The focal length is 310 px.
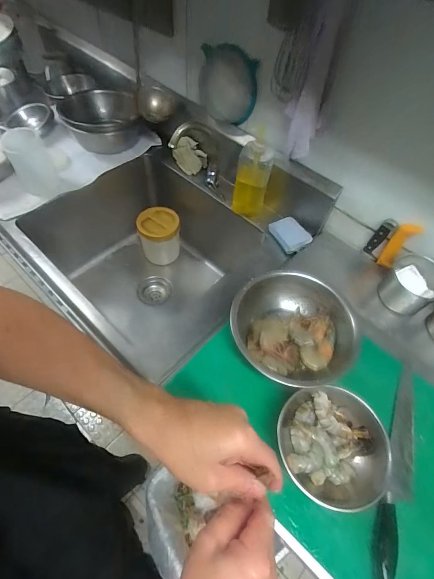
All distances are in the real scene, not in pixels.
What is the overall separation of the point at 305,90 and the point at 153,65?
0.67 meters

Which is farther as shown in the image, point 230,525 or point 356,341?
point 356,341

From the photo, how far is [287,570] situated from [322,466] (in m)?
0.98

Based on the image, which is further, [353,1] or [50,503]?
[353,1]

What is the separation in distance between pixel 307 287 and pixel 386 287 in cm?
22.5

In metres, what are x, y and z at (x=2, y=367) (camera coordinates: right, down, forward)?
(-0.193, 0.070, 0.283)

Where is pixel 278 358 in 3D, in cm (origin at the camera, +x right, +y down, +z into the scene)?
(11.2, 12.6, 57.1)

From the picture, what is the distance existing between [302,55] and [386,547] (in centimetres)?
87.7

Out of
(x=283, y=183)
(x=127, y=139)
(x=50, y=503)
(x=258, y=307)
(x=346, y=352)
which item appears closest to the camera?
(x=50, y=503)

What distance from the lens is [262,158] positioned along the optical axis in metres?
0.74

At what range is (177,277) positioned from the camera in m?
1.21

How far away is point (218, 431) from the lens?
28.6 cm

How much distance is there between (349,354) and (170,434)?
1.249ft

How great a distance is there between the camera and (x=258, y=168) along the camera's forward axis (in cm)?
78.7

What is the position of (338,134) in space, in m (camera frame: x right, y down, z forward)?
(0.282, -0.361, 0.731)

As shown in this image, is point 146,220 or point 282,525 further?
point 146,220

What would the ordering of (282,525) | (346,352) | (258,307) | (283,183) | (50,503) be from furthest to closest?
(283,183)
(258,307)
(346,352)
(282,525)
(50,503)

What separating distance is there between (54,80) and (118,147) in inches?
16.30

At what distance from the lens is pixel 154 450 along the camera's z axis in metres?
0.28

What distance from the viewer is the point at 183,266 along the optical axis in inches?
48.19

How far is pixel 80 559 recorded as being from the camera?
278mm

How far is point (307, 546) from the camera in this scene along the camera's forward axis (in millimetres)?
465

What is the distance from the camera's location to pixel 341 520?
478 mm
